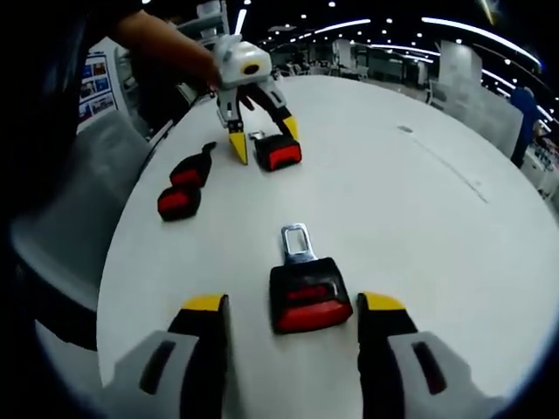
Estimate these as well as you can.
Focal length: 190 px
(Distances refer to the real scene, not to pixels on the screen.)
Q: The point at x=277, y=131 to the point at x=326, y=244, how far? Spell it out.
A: twenty-seven centimetres
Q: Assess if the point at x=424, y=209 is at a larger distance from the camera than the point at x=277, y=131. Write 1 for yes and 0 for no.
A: 0
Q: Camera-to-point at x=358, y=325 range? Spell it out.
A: nine centimetres
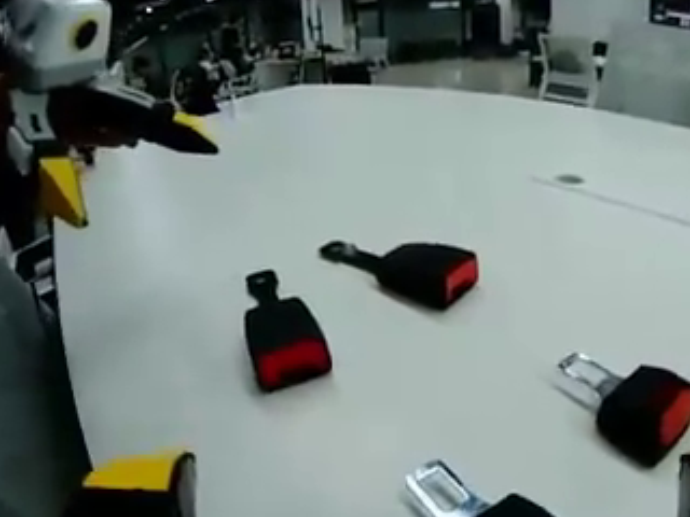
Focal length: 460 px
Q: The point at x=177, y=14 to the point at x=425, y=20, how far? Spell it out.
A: three hundred fifty-five centimetres
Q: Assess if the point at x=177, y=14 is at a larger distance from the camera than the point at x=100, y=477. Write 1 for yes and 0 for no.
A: 1
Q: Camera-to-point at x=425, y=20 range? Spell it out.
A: five hundred fifty-four centimetres
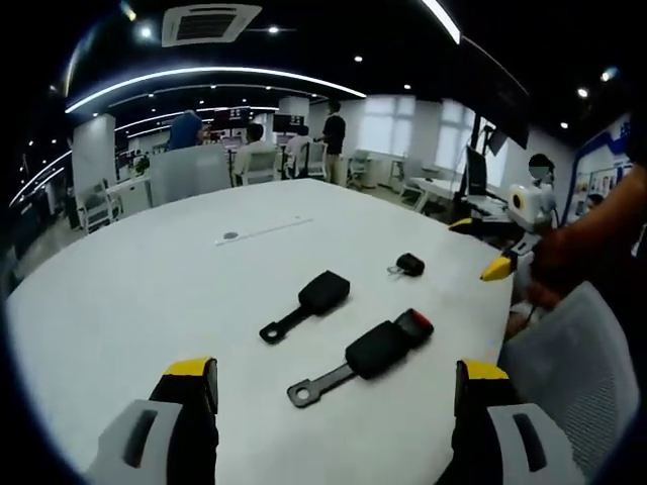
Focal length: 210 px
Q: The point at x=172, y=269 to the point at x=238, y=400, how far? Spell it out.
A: thirty-two centimetres
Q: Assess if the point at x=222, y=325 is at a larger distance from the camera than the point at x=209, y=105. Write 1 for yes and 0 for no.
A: 0
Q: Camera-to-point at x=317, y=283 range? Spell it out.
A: thirty-three centimetres
